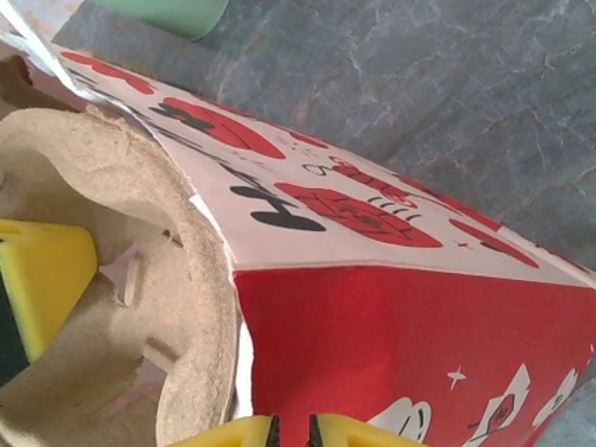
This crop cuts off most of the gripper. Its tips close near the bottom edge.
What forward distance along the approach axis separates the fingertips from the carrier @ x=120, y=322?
0.080 meters

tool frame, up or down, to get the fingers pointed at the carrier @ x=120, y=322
Down

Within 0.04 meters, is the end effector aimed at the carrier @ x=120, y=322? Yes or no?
No

